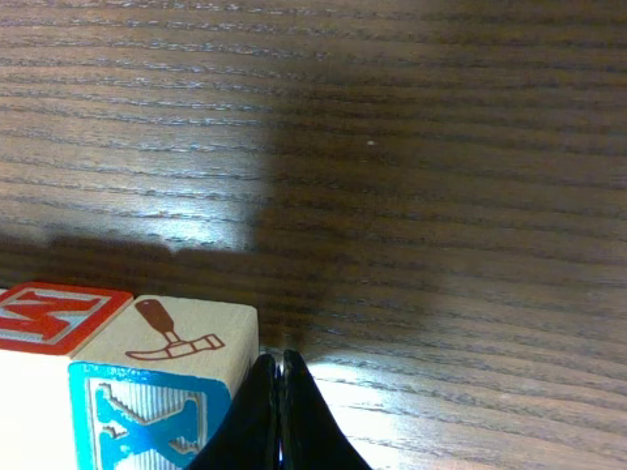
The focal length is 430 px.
From the camera, how far is the surface at (169,401)? Give it in cm. Say it as you would aloud. Seven centimetres
Estimate how far the surface at (58,327) lies from the surface at (169,401) in the physical scene. Give it in cm. Say it as you would aloud. Three centimetres
Find the distance between the surface at (263,372) and the camera. Give it in cm. Say it as you would aloud. Eight centimetres
Tell me the distance between the camera and the surface at (491,71). Give it in cm. Say it as you would aloud. Eight centimetres
